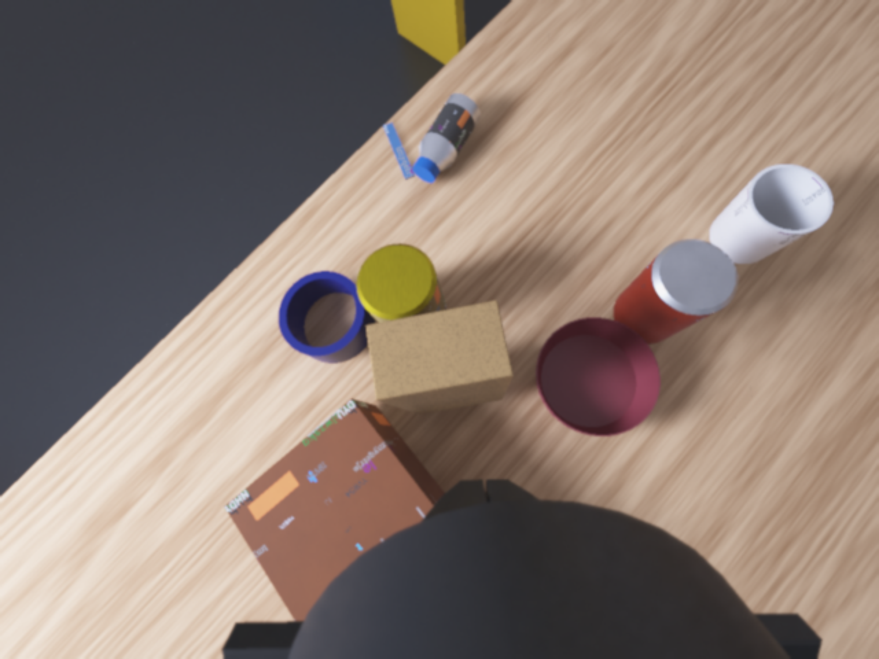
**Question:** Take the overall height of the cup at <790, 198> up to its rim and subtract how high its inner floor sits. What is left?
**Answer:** Approximately 8 cm

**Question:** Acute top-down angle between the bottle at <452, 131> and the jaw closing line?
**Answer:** Approximately 60 degrees

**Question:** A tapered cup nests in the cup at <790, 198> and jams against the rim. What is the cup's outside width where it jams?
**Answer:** Approximately 7 cm

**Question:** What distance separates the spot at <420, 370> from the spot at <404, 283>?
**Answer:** Approximately 13 cm

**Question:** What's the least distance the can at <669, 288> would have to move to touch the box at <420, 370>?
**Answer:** Approximately 13 cm

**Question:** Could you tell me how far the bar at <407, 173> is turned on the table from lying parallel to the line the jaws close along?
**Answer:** Approximately 70 degrees

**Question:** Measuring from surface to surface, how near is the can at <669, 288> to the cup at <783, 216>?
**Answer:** Approximately 7 cm

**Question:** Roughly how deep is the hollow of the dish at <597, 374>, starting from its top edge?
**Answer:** Approximately 4 cm

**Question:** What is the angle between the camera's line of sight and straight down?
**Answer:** Approximately 15 degrees

